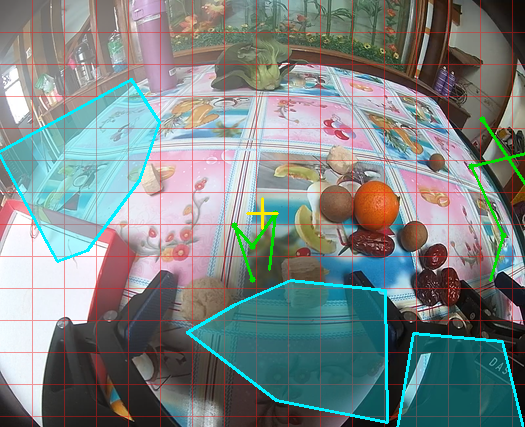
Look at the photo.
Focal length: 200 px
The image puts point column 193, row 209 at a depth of 14.1 centimeters.
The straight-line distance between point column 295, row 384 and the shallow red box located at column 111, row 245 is 12.5 centimeters.
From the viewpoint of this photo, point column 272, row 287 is 11.0 centimeters away.
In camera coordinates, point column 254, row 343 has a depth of 9.1 centimeters.
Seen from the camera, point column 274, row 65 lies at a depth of 24.3 centimeters.
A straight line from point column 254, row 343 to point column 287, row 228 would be 7.4 centimeters long.
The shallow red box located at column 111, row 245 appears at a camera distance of 9.1 centimeters.
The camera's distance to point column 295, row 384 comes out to 7.7 centimeters.
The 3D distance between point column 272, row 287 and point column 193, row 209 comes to 7.8 centimeters.
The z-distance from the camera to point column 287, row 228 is 13.2 centimeters.
